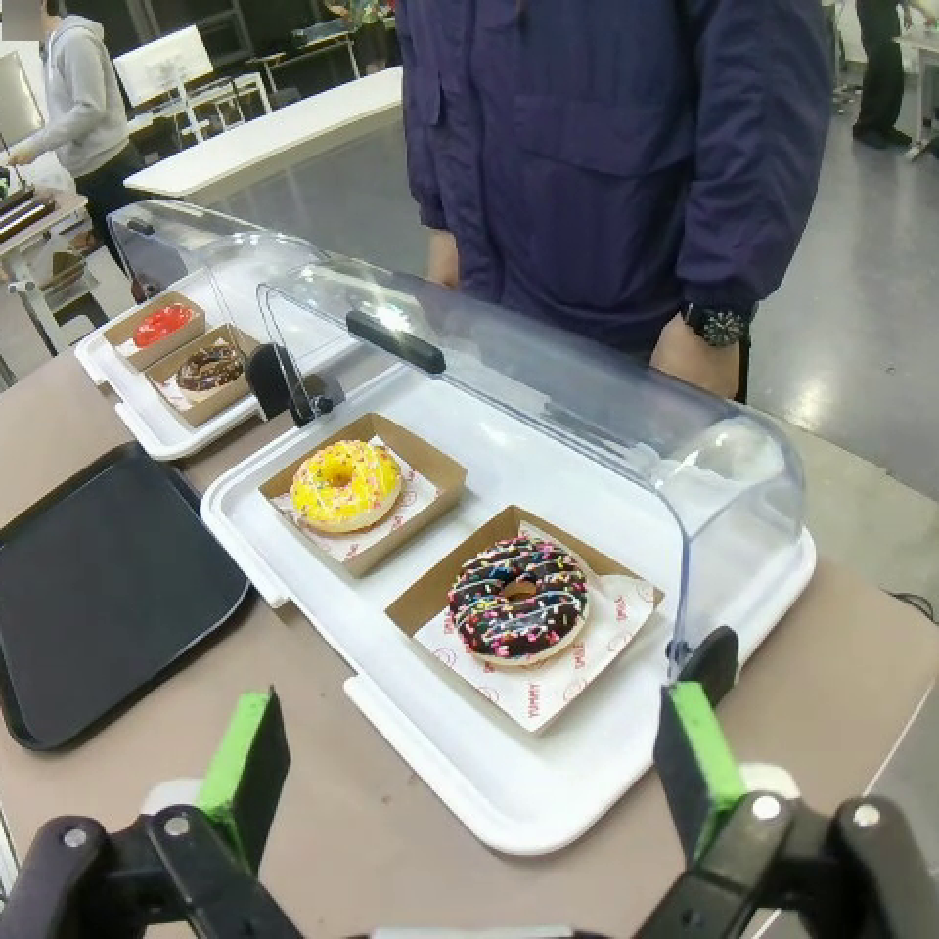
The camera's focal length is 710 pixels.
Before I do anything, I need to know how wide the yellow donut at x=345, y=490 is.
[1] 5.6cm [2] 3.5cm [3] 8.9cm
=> 3
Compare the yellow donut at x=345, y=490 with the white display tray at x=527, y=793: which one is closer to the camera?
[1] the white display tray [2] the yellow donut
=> 1
